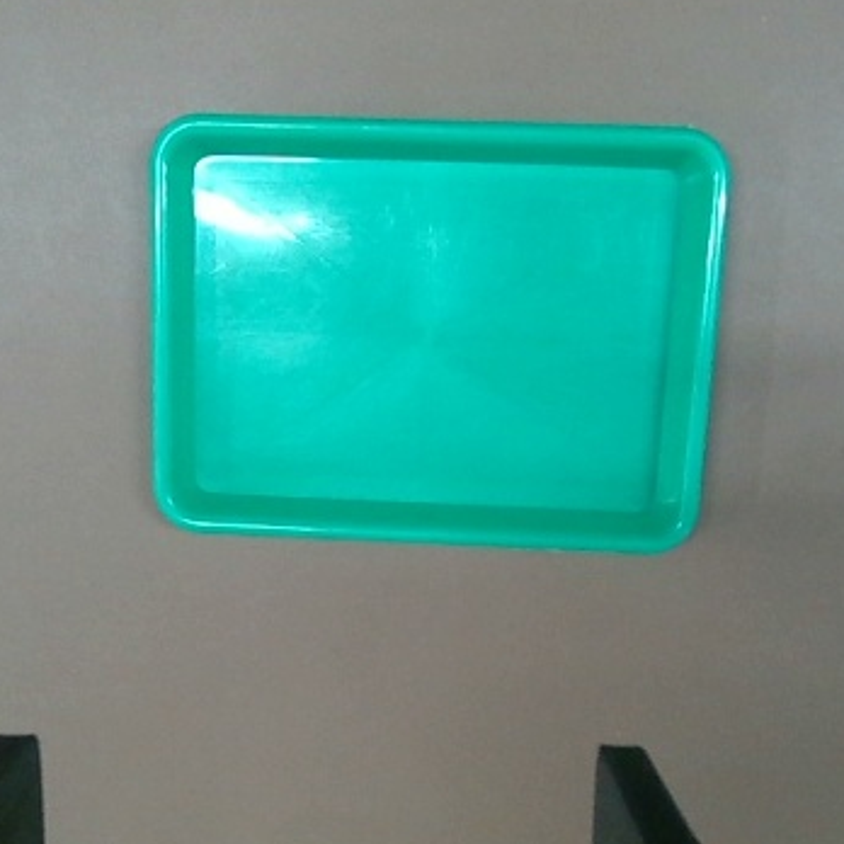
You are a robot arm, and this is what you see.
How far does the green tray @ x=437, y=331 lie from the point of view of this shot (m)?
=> Roughly 0.584 m from the viewpoint.
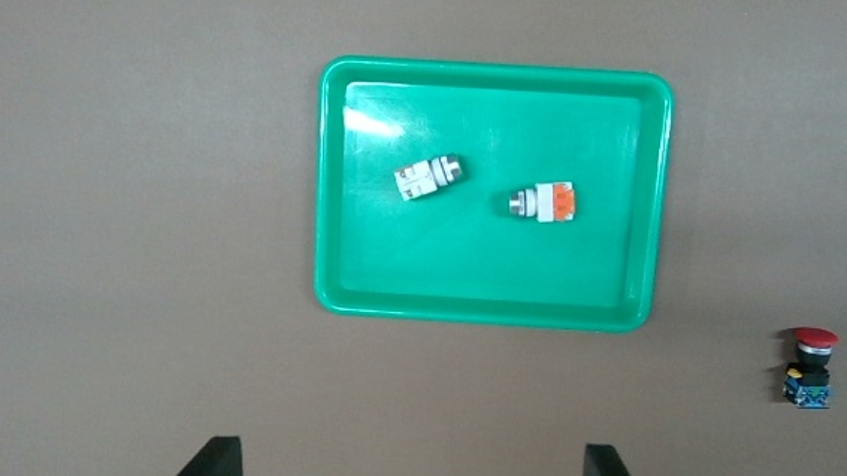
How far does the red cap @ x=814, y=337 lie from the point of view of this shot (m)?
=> Roughly 0.578 m from the viewpoint.
